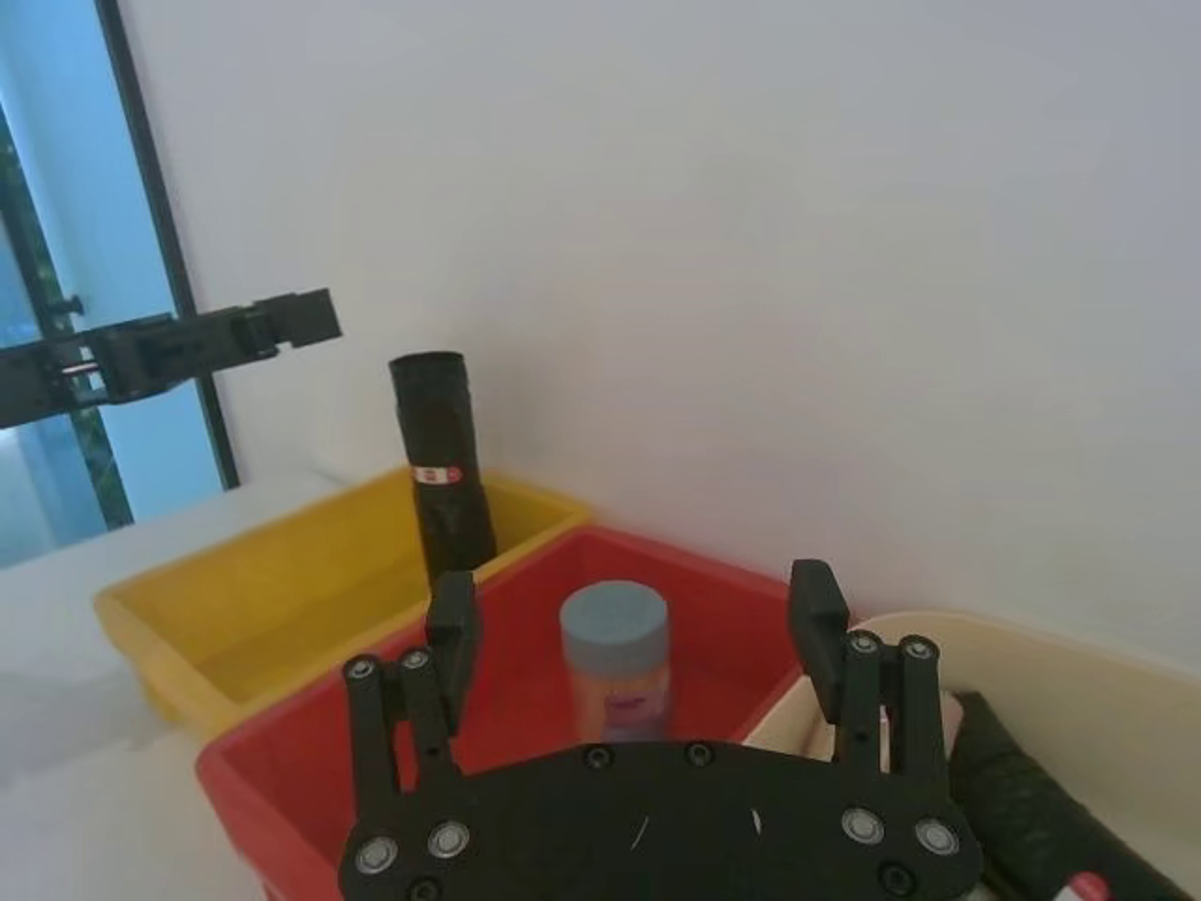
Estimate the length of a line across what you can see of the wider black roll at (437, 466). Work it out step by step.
Real size ≈ 4.0 cm
Opposite edges: (413, 471), (478, 460)
Apparent size = √((478 - 413)² + (471 - 460)²) = 66 px
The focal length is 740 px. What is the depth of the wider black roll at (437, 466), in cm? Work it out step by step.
Distance from the camera = focal length · real size / apparent size = 740 · 4.0 / 66 = 44.8 cm
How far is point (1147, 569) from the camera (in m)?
0.28
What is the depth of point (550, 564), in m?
0.42
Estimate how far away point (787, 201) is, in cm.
32.9
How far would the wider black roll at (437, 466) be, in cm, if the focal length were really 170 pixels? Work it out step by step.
Distance from the camera = focal length · real size / apparent size = 170 · 4.0 / 66 = 10.3 cm
